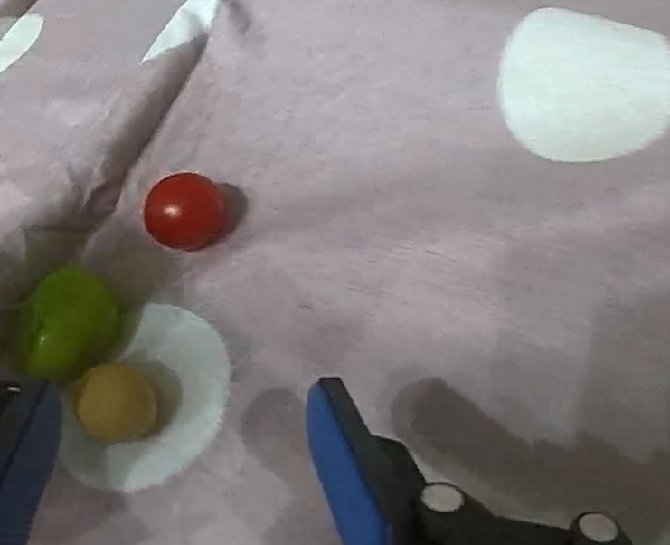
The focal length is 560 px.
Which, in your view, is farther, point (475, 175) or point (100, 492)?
point (475, 175)

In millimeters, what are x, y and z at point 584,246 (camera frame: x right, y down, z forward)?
(78, -7, 160)

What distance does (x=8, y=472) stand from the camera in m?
0.075

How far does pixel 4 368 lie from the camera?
179 millimetres

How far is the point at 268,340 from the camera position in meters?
0.177

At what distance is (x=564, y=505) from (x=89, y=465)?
0.148 metres

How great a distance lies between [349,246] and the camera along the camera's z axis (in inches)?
7.26

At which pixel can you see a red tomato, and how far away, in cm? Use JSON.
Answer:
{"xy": [184, 211], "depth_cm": 18.7}

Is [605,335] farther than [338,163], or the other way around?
[338,163]

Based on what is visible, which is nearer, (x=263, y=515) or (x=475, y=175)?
(x=263, y=515)

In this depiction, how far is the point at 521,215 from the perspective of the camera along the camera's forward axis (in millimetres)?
172

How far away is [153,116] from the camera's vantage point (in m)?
0.215

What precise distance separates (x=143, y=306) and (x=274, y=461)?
76 millimetres

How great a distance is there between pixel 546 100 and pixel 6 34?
367 mm

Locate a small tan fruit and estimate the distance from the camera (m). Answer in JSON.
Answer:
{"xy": [117, 403], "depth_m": 0.156}

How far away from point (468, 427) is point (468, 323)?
0.031 m

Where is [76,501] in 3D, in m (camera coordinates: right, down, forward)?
(-0.081, 0.078, 0.158)

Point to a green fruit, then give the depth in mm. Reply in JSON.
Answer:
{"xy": [67, 321], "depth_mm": 167}

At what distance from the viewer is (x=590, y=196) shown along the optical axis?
16.6cm

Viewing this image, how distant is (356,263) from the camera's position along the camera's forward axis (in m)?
0.181
